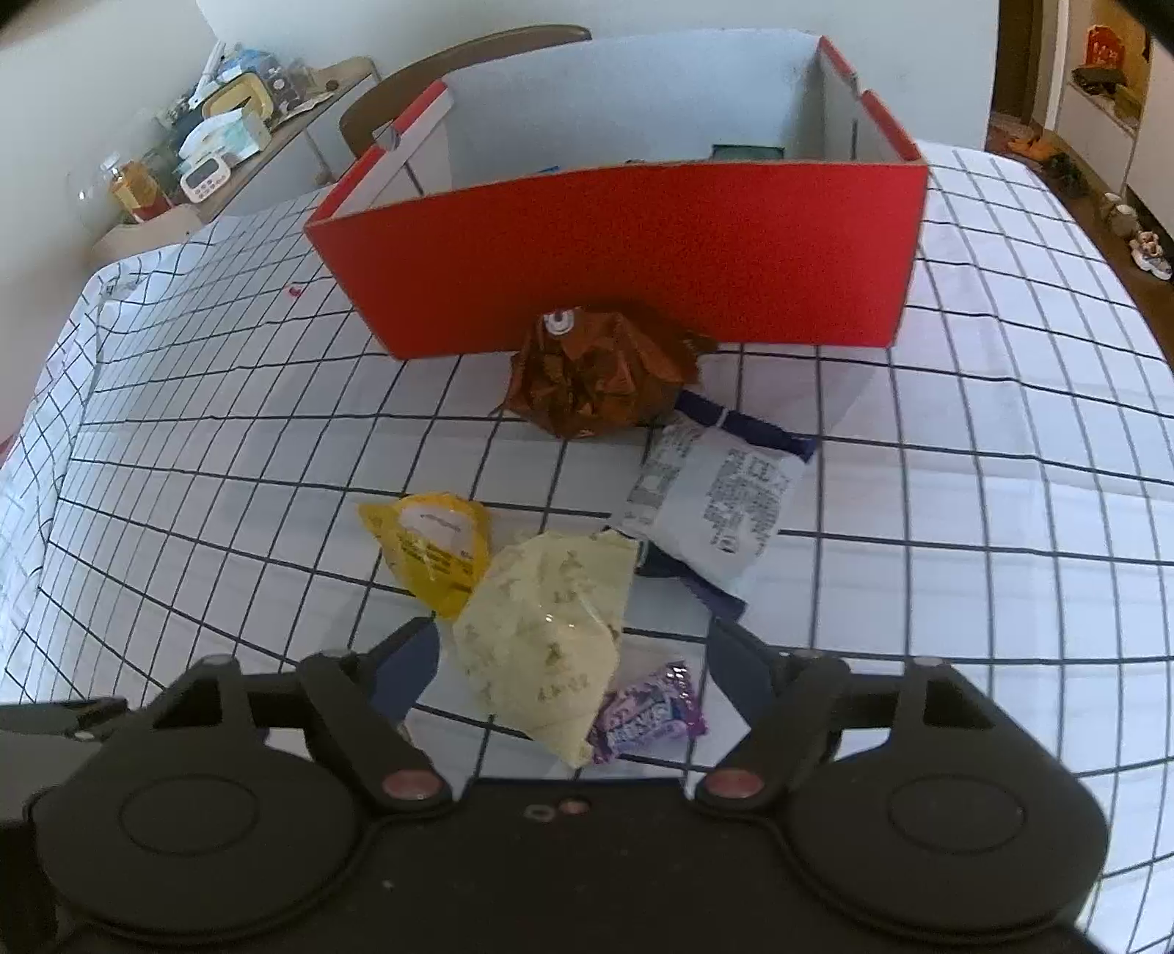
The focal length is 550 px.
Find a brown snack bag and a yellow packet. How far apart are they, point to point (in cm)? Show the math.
Brown snack bag: pixel (588, 372), depth ≈ 22.1 cm
Yellow packet: pixel (434, 538), depth ≈ 20.6 cm
Offset across the image ≈ 9.0 cm
Depth offset = 22.1 - 20.6 = 1.5 cm
Total distance = √(offset across the image² + depth offset²) = √(9.0² + 1.5²) = 9.1 cm
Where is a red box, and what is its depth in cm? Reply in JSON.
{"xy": [507, 207], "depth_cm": 19.9}
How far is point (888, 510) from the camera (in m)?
0.20
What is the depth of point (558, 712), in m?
0.15
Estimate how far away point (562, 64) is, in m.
0.30
